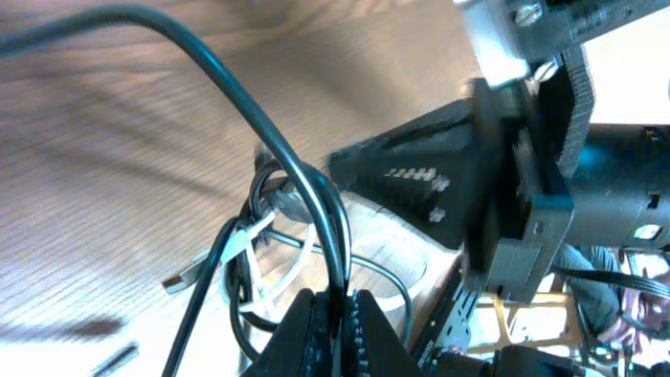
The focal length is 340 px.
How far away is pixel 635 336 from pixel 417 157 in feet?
6.211

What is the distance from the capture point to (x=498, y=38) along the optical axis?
113 mm

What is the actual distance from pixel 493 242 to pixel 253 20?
283mm

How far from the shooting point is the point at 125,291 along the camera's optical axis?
0.705ft

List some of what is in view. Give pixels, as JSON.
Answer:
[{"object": "black cable", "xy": [283, 157]}]

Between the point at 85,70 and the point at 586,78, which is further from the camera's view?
the point at 85,70

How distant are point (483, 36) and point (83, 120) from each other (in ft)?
0.748

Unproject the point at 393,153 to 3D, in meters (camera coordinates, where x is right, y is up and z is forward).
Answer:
(0.026, 0.017, 0.159)

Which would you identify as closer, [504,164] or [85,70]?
[504,164]

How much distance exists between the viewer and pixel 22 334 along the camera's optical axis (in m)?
0.180

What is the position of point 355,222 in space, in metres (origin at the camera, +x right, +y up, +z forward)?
(0.020, -0.037, 0.377)

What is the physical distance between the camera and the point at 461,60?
638 millimetres

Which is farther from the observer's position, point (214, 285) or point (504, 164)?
point (214, 285)

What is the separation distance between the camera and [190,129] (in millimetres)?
257

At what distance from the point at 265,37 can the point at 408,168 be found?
0.752ft

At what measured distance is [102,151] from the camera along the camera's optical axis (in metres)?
0.214

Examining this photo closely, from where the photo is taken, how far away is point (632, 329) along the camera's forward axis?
1.448 meters

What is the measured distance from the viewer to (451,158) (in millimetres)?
144
